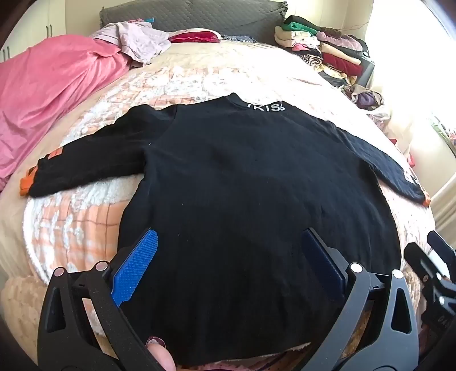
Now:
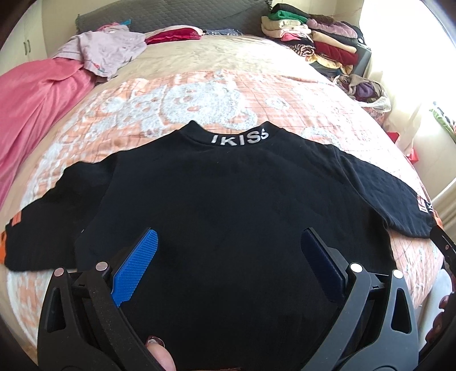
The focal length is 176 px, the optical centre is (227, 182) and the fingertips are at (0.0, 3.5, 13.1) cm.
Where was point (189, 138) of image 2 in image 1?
[232, 102]
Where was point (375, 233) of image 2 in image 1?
[366, 174]
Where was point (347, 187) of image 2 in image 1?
[342, 146]
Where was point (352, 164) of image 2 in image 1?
[345, 134]
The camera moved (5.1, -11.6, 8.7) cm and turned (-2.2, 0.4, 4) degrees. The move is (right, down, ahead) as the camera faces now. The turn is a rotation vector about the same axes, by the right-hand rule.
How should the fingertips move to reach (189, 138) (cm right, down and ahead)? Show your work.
In image 1: (232, 102)
Lens distortion: too large to triangulate
Depth by eye ~ 24.9 cm
Right of the camera ~ -5.5 cm
Down from the camera ~ -6.5 cm
Offset = (right, down, depth) - fingertips = (-5.5, -6.5, 24.9) - (0.0, 3.5, 13.1) = (-5.5, -10.0, 11.8) cm
Between the fingers? no
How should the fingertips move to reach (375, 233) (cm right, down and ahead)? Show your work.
In image 1: (366, 174)
Lens distortion: too large to triangulate
Depth by eye ~ 17.1 cm
Right of the camera ~ 20.4 cm
Down from the camera ~ 7.0 cm
Offset = (right, down, depth) - fingertips = (20.4, 7.0, 17.1) - (0.0, 3.5, 13.1) = (20.4, 3.5, 4.0) cm
Between the fingers? no
